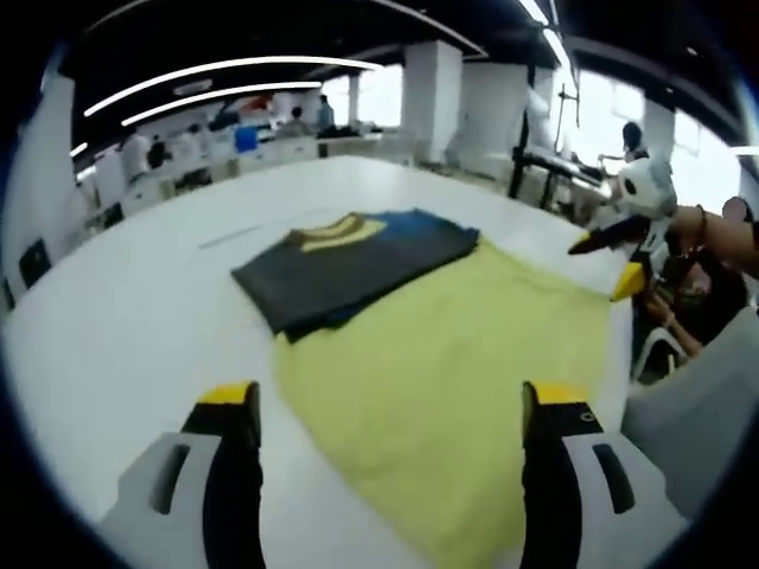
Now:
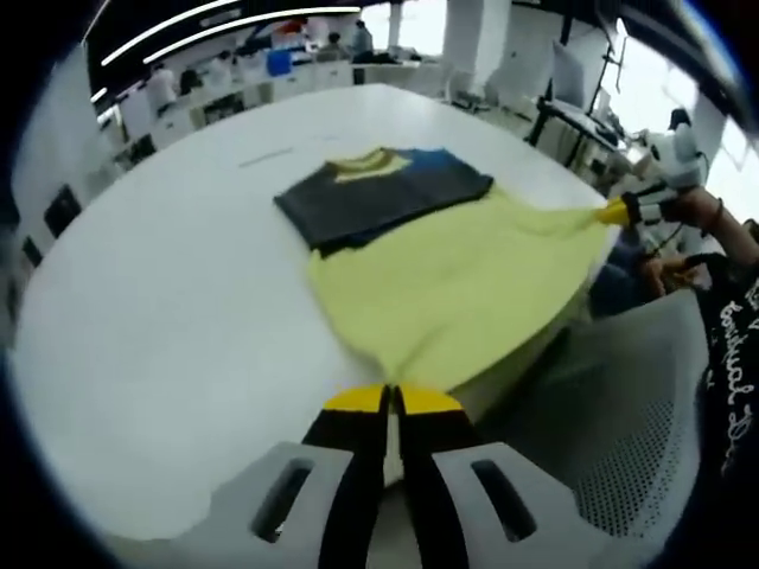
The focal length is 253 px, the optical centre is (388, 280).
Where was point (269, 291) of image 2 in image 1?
hidden
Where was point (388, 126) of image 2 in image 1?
[361, 194]
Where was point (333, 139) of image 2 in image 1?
[301, 212]
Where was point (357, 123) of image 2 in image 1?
[327, 194]
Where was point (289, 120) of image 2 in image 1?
[252, 192]
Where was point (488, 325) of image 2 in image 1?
hidden
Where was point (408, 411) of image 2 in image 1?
on the gripper
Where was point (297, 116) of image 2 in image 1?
[260, 188]
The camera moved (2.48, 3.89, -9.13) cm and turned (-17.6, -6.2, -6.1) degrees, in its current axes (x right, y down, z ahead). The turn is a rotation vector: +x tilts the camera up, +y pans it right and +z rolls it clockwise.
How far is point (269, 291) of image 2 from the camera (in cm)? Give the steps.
Same point in image 1: hidden, so can't triangulate
Estimated depth: about 26.1 cm
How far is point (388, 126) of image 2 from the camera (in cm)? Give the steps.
Same point in image 1: (361, 194)
Lens distortion: too large to triangulate
Estimated depth: about 56.1 cm
